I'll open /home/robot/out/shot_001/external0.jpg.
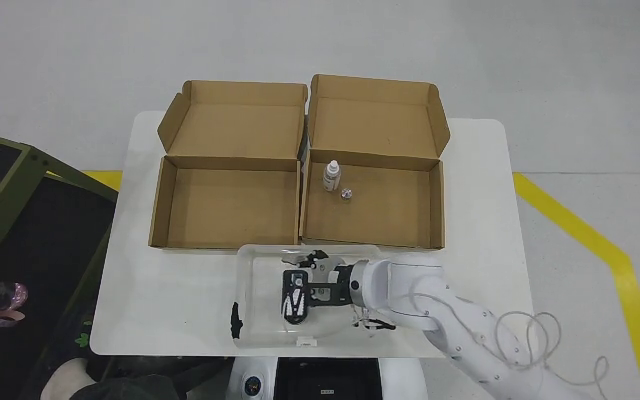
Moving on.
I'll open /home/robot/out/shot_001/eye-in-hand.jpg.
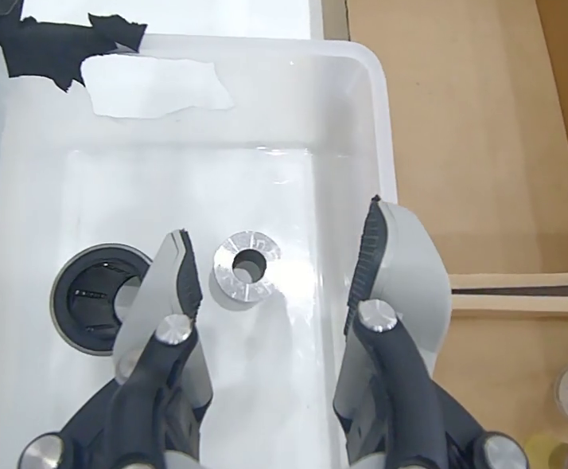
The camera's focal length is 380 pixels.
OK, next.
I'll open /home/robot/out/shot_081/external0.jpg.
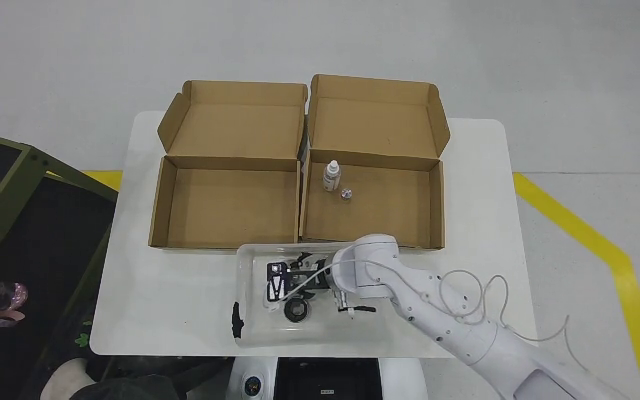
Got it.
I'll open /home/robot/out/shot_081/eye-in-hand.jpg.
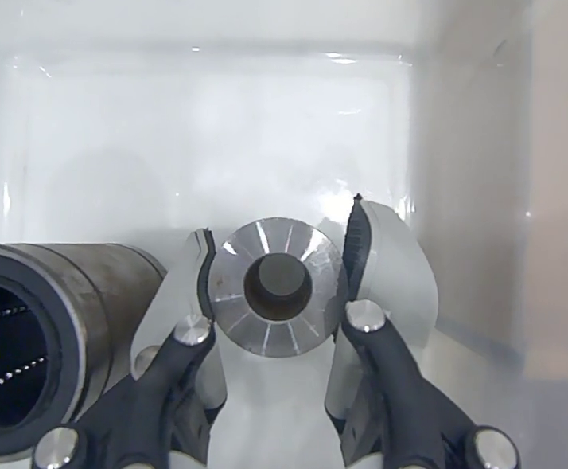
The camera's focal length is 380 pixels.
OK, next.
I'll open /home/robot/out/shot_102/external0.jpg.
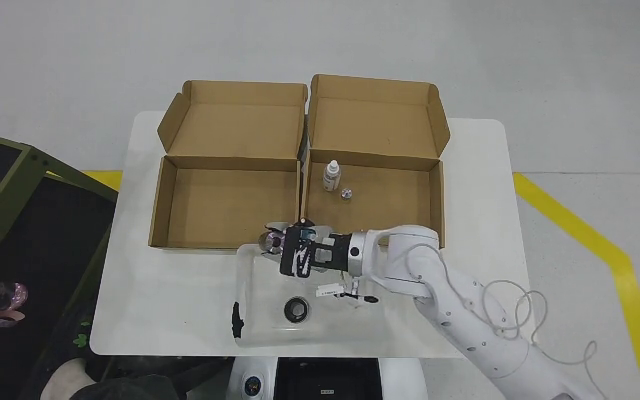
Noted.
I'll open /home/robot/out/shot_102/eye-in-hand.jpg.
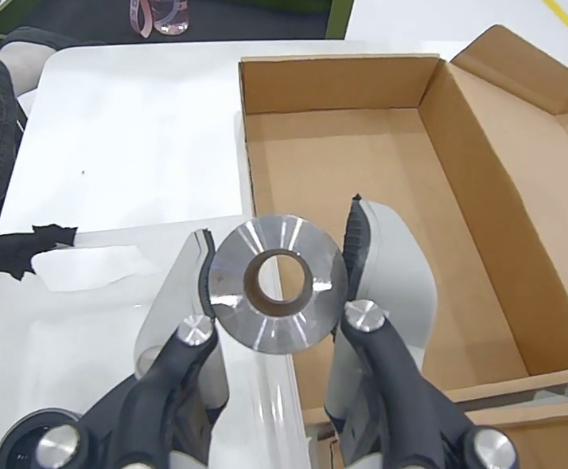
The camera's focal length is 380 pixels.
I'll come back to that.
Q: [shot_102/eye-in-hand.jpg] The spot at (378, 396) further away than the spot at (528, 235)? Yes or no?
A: No.
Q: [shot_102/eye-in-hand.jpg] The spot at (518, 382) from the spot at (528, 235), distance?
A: 4.8in.
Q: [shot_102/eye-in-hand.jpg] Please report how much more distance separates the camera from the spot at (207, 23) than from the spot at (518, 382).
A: 22.3in.
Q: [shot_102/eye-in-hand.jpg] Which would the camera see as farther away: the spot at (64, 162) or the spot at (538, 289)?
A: The spot at (64, 162).
